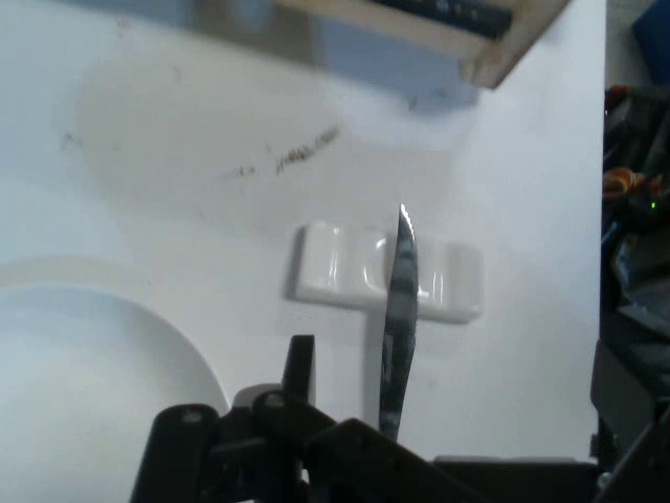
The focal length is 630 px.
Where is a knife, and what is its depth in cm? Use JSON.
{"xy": [403, 287], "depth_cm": 33.9}
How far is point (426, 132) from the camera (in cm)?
38.7
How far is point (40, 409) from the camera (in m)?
0.309
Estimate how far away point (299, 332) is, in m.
0.343
